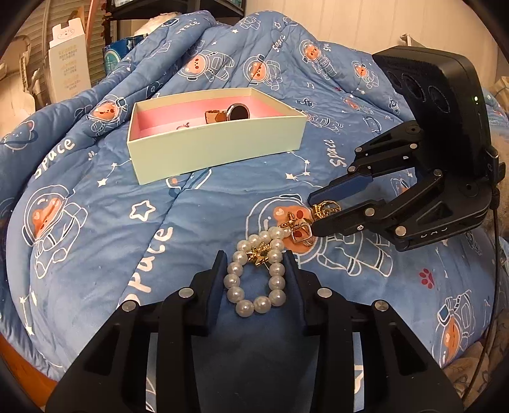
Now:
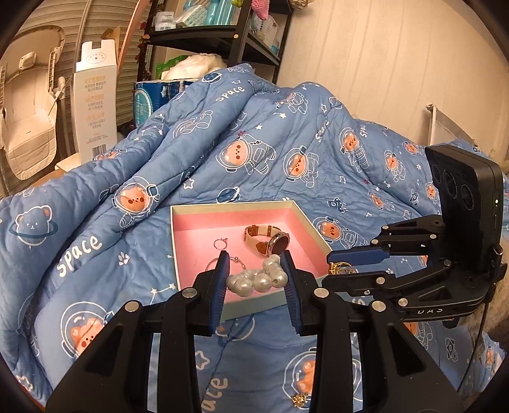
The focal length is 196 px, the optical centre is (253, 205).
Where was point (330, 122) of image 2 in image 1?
[287, 36]
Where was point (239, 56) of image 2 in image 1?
[196, 6]
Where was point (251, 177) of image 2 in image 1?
[213, 84]
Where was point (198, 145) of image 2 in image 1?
[160, 63]
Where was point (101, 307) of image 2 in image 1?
[64, 187]
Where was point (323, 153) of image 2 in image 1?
[284, 61]
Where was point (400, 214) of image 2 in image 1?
[380, 117]
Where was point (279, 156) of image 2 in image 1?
[238, 64]
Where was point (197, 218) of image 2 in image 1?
[160, 112]
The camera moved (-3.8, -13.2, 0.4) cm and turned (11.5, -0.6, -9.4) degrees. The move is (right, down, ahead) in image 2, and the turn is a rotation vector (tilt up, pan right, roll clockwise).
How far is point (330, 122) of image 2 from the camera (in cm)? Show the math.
In image 1: (287, 36)
Lens distortion: too large to triangulate
Depth by eye ≈ 43.9 cm
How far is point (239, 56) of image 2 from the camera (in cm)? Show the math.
In image 1: (196, 6)
Lens distortion: too large to triangulate
Depth by eye ≈ 52.4 cm
